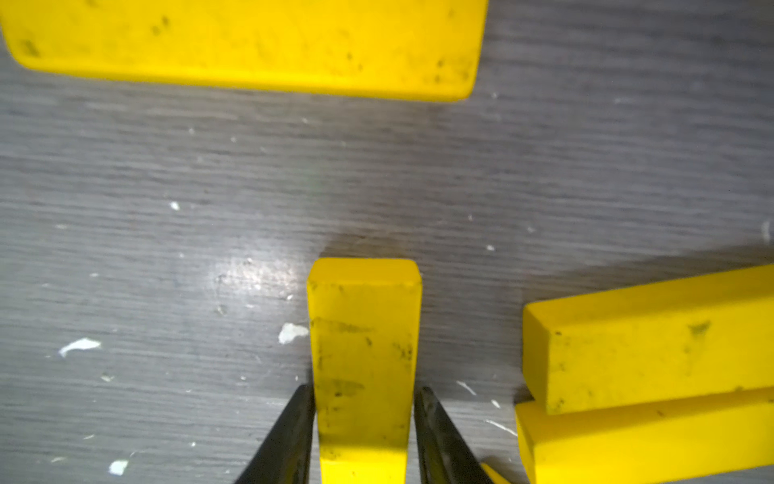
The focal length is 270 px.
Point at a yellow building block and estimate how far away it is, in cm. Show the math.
Position in the image: (678, 338)
Endpoints: (644, 285), (659, 400)
Apparent size = √((659 − 644)² + (400 − 285)²) = 116 px
True size ≈ 3.2 cm
Depth = focal length × true size ÷ apparent size = 270 × 3.2 ÷ 116 = 7.4 cm
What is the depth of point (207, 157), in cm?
6.9
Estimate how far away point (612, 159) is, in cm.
6.8
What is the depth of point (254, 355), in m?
0.09
